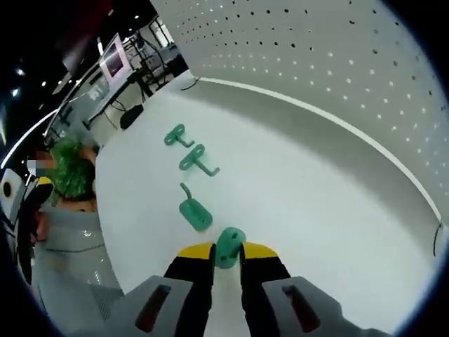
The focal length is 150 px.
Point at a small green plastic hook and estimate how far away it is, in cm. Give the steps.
Pixel: (192, 158)
Edge pixels: (188, 153), (211, 176)
Span in the image = √((211 - 188)² + (176 - 153)²) = 33 px
True span ≈ 4.4 cm
Depth = focal length × true span / span in the image = 150 × 4.4 / 33 = 20.0 cm
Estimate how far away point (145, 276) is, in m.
0.145
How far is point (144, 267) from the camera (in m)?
0.152
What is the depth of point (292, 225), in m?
0.131
